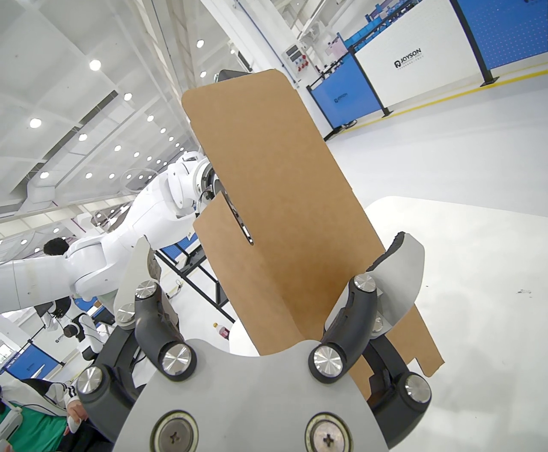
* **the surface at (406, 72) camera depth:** 2.4 m
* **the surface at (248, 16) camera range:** 3.0 m
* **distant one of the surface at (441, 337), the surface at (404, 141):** the surface at (404, 141)
